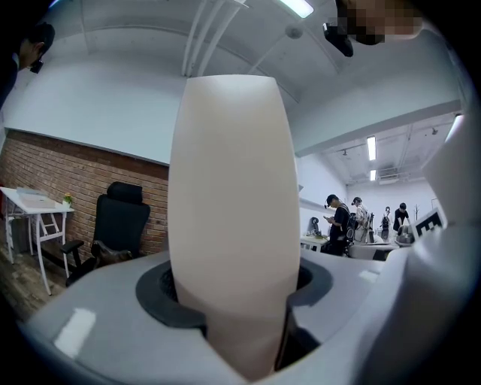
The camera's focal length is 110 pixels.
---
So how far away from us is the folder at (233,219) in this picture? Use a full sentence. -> From the viewpoint of this photo, the folder at (233,219) is 5.5 cm away.
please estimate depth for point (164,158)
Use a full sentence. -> Point (164,158) appears at a camera distance of 94.9 cm.
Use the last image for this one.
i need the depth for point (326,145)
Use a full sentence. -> Looking through the camera, point (326,145) is about 140.5 cm away.
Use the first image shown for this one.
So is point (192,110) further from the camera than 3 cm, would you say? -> yes
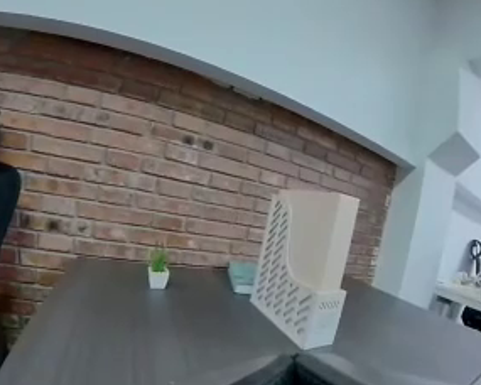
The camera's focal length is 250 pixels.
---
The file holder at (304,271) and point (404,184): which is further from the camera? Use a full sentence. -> Comparing the file holder at (304,271) with point (404,184), the object at greater depth is point (404,184).
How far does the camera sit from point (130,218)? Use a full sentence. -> Measured from the camera, point (130,218) is 84.2 cm away.
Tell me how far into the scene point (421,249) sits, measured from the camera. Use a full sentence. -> The range from the camera to point (421,249) is 115.3 cm.
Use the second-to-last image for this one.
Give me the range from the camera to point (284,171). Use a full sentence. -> Point (284,171) lies at roughly 5.8 cm from the camera.
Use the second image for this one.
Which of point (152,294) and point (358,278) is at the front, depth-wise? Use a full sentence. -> Checking point (152,294) against point (358,278), the one with less depth is point (152,294).
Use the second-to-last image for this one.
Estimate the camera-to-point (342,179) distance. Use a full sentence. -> In camera coordinates, point (342,179) has a depth of 417.5 cm.
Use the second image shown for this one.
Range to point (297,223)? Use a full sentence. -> Along the camera's viewing axis, point (297,223) is 55.6 cm out.
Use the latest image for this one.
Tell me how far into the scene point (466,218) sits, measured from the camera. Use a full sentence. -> Looking through the camera, point (466,218) is about 177.6 cm away.
